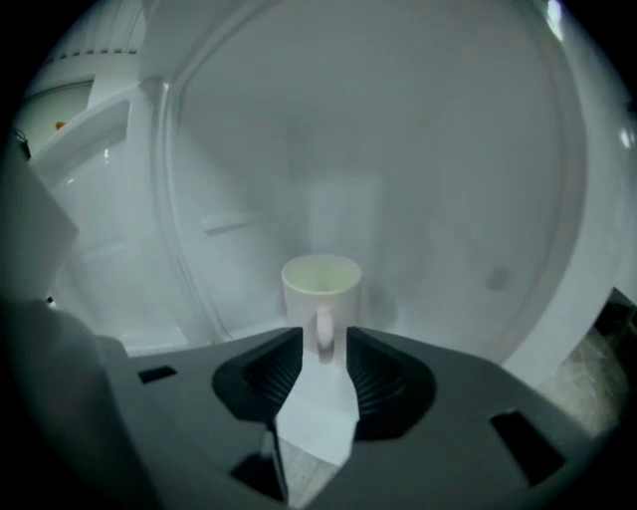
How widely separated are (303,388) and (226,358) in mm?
125

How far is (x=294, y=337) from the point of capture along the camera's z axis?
0.093 metres

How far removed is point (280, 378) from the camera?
7.4 centimetres

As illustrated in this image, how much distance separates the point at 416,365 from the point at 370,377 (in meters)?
0.035

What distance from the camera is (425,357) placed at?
0.055 meters

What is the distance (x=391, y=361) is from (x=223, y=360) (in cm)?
7.8

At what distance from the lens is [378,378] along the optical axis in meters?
0.066

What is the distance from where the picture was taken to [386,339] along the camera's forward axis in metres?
0.080

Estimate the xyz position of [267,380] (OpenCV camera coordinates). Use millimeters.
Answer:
(-29, 67, 63)

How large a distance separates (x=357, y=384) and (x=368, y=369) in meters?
0.025

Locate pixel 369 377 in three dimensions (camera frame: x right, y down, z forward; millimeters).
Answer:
(28, 75, 74)

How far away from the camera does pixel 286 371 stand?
8.1 cm

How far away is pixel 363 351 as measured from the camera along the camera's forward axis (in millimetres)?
82

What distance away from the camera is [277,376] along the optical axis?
71 mm

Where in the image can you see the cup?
(320, 289)
